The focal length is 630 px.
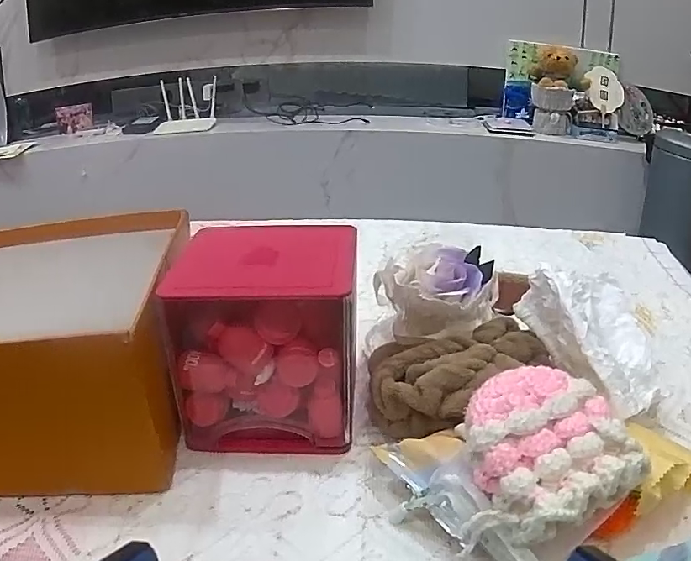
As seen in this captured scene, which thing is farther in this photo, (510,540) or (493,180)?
(493,180)

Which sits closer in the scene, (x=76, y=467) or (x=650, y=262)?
(x=76, y=467)

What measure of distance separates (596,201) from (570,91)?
36.2cm

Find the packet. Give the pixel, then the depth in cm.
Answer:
(432, 480), 32.5 cm

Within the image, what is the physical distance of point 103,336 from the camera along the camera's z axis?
31.6cm

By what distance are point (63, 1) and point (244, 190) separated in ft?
3.138

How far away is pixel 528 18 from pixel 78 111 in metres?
1.592

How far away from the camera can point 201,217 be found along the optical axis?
6.605 feet

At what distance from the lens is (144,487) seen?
1.181 feet

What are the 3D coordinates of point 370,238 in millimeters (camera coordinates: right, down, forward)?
(29, -50, 748)

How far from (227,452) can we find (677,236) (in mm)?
1670

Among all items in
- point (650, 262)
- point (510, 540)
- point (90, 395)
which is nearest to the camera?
point (510, 540)

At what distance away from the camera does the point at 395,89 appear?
2.072 m

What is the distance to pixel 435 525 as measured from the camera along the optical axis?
339 mm

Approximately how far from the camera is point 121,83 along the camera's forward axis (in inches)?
82.50

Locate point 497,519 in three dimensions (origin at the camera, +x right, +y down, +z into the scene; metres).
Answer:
(0.074, 0.115, 0.285)

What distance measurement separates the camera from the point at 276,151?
1.910 meters

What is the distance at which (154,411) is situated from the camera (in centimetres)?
35.6
